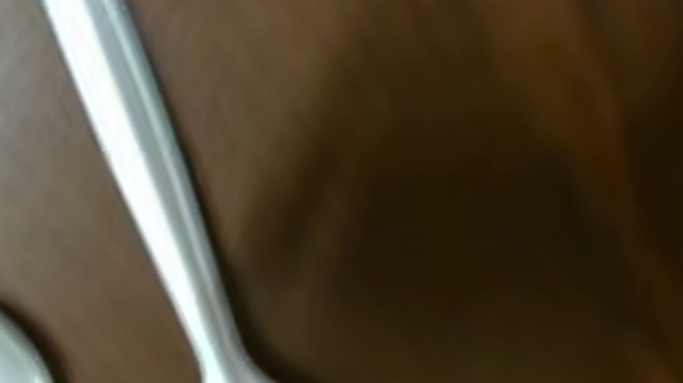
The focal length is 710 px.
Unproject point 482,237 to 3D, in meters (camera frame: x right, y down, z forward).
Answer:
(0.028, 0.010, 0.149)

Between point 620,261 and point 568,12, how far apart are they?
0.175 ft

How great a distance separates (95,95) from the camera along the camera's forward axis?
127 millimetres

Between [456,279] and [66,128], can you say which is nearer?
[66,128]

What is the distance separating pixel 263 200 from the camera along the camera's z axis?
0.456ft

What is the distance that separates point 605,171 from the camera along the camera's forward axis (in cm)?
14.7

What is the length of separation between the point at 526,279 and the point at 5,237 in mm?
107

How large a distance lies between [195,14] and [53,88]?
0.03 metres

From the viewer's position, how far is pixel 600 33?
137mm

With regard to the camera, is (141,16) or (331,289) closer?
(141,16)

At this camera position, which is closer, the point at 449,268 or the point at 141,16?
the point at 141,16

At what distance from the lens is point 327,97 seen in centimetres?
13.4

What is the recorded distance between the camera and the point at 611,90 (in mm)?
141

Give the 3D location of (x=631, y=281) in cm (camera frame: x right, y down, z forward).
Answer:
(6.0, 1.9, 15.8)

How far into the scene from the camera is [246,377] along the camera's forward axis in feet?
0.50

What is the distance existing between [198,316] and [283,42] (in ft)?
0.19

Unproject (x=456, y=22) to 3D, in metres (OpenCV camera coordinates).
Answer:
(0.019, -0.029, 0.132)

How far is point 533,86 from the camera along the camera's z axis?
0.14 metres

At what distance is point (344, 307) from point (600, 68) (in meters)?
0.07

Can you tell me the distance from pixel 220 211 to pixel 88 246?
28 mm

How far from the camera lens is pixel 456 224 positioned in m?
0.15
